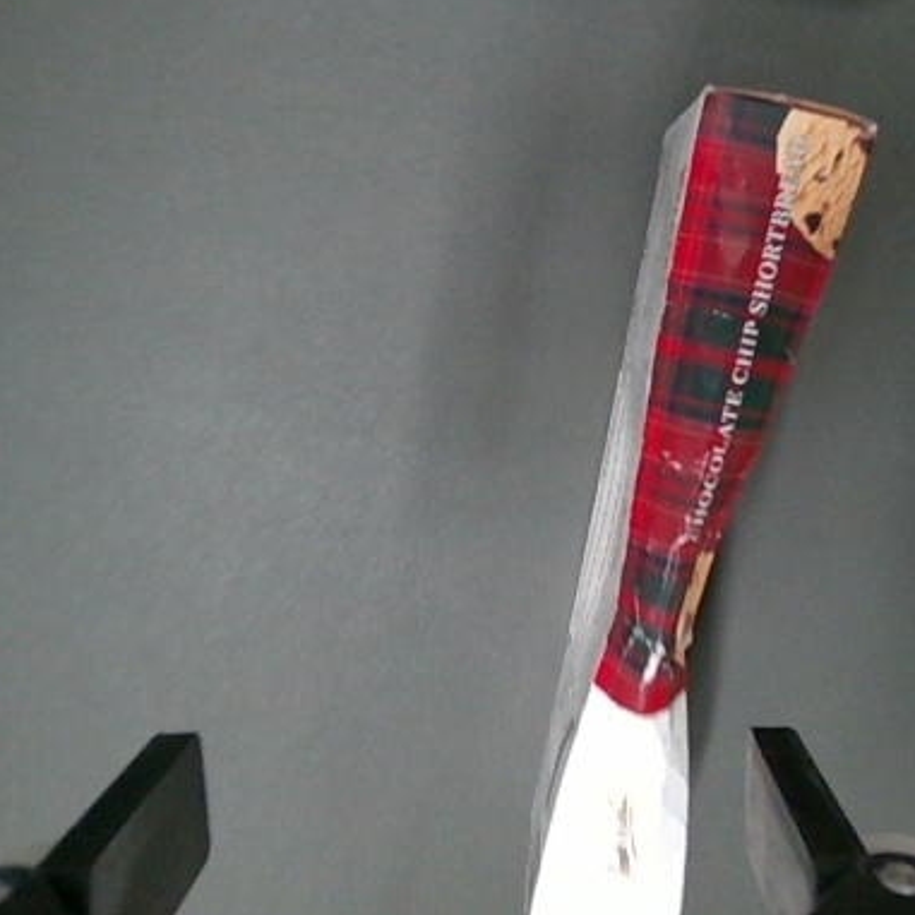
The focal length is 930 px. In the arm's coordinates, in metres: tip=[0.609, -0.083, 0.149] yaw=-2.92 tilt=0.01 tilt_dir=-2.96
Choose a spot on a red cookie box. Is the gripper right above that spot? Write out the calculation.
Red cookie box: at (704, 517)
Where the gripper would land: (494, 527)
Error right in the image ≈ 0.052 m
Error up in the image ≈ 0.024 m
Image right, in the arm's axes = (cos(yaw), sin(yaw)) = (cos(-2.92), sin(-2.92)) = (-0.976, -0.220)
Image up, in the arm's axes = (-sin(yaw), cos(yaw)) = (0.220, -0.976)
Move = error right × image right + error up × image up = 0.052 × (-0.976, -0.220) + 0.024 × (0.220, -0.976) = (-0.045, -0.035) m
Goal = tip + move = (0.609, -0.083) + (-0.045, -0.035) = (0.564, -0.118) m
Distance to move = √((-0.045)² + (-0.035)²) = 0.057 m
Lined up (within 0.02 m)? 0.057 ≥ 0.02, so no
